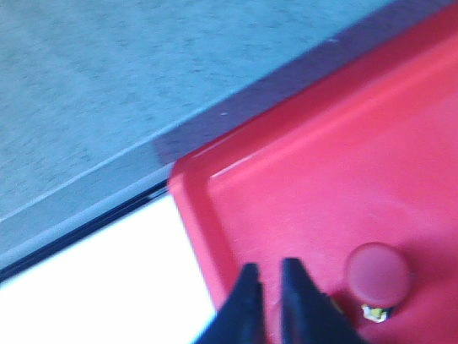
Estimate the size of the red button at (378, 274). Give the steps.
True size: about 3.5 cm
Endpoints: (367, 304), (390, 247)
Size in the image = sqrt((390 - 367)^2 + (304 - 247)^2) = 61 px
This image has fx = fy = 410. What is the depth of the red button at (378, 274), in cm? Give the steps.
Distance from the camera = focal length * true size / size in the image = 410 * 3.5 / 61 = 23.5 cm
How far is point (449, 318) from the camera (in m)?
0.29
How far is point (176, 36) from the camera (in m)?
0.33
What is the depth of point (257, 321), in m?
0.08
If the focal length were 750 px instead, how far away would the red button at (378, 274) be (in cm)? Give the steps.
Distance from the camera = focal length * true size / size in the image = 750 * 3.5 / 61 = 43.0 cm
